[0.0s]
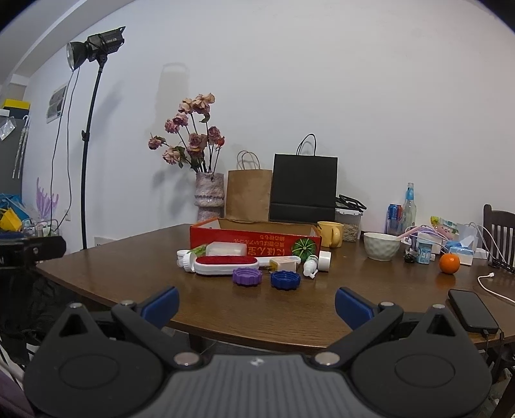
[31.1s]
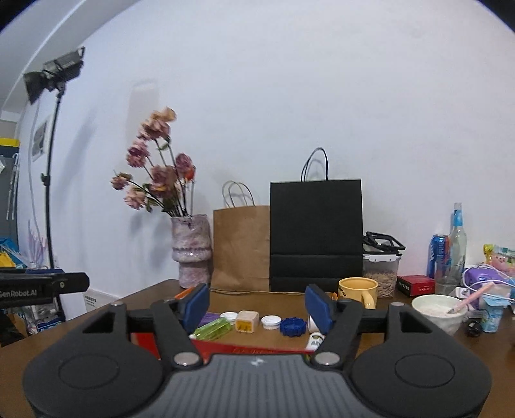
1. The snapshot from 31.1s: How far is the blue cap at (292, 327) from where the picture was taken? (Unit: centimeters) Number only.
44.1
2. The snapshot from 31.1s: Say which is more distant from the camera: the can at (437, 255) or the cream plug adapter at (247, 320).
can
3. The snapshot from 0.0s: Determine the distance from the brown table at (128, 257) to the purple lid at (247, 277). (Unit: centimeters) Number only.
32.3
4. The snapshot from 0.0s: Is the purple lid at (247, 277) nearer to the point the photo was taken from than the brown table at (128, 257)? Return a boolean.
True
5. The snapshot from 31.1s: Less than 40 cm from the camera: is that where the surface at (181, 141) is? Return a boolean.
False
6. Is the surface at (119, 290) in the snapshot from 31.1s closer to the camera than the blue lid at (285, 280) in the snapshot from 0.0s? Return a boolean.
False
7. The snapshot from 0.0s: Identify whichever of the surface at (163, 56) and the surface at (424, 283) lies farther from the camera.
surface at (163, 56)
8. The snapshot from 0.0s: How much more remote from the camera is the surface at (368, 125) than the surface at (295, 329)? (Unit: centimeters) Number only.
61.1
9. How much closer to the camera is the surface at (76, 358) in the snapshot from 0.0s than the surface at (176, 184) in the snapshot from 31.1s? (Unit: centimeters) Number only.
68.4
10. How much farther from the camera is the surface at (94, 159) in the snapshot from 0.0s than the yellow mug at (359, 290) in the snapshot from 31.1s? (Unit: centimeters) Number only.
82.0
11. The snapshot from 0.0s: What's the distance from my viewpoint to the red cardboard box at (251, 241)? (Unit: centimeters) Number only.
58.2
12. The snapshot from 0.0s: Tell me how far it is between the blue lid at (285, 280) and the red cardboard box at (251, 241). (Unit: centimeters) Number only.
19.1
